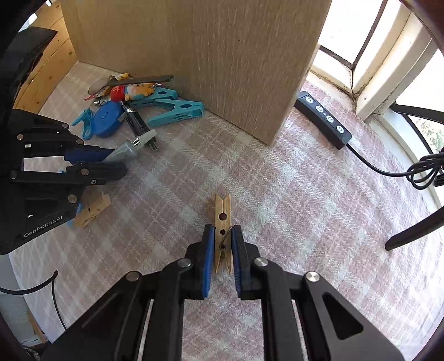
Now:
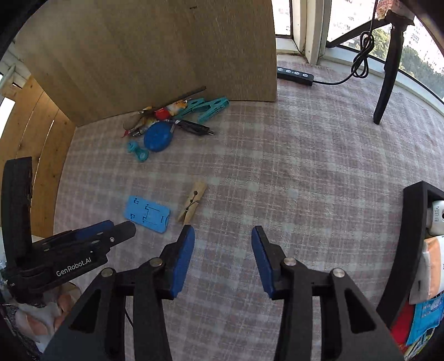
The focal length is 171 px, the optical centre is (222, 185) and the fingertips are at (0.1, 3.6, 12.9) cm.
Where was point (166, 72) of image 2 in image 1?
[148, 39]
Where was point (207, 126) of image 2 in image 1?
[153, 135]
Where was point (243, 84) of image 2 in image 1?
[231, 98]
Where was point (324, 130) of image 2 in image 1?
[310, 232]
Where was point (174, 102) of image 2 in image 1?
[136, 84]
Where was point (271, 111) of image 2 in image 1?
[252, 158]
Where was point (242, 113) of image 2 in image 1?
[208, 139]
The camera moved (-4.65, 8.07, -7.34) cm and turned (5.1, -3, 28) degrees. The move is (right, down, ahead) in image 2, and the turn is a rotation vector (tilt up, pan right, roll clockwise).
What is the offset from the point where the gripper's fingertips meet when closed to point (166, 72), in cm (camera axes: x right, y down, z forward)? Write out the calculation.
Same point in image 1: (148, 39)
Lens distortion: too large to triangulate
Depth ≈ 20.4 cm
Right of the camera ≈ -8.4 cm
Down from the camera ≈ -16.8 cm
Offset = (right, down, depth) − fingertips = (-8.4, -16.8, 20.4) − (0.1, 3.6, 12.9) = (-8.5, -20.4, 7.5) cm
Between the fingers? no
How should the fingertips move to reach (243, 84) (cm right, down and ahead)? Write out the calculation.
Same point in image 1: (231, 98)
Lens distortion: too large to triangulate
Depth ≈ 20.8 cm
Right of the camera ≈ 3.0 cm
Down from the camera ≈ -14.2 cm
Offset = (right, down, depth) − fingertips = (3.0, -14.2, 20.8) − (0.1, 3.6, 12.9) = (2.9, -17.8, 7.9) cm
Between the fingers? no
